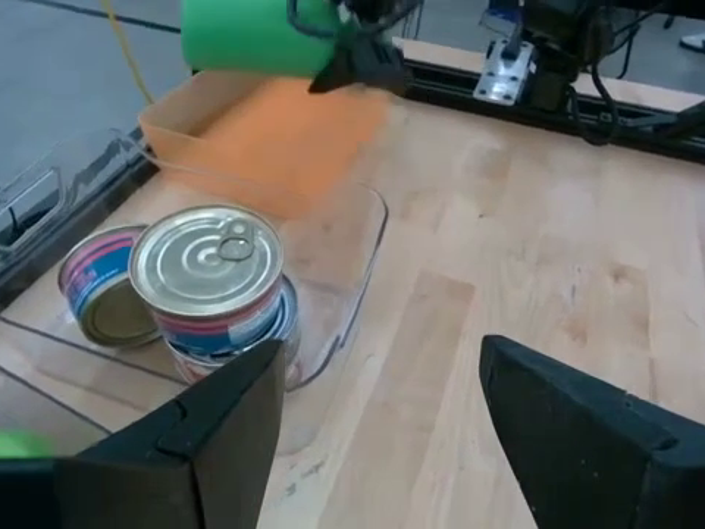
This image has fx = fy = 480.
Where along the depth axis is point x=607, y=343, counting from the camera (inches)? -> Point x=607, y=343 lies at roughly 14.8in from the camera.
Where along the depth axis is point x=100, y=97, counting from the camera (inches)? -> Point x=100, y=97 lies at roughly 87.4in from the camera.
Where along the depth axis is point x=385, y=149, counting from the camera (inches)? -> Point x=385, y=149 lies at roughly 21.5in from the camera.
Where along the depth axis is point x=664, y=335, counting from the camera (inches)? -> Point x=664, y=335 lies at roughly 15.1in from the camera.
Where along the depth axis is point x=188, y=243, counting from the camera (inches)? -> Point x=188, y=243 lies at roughly 10.8in from the camera.
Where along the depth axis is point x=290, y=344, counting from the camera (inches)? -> Point x=290, y=344 lies at roughly 11.9in from the camera.
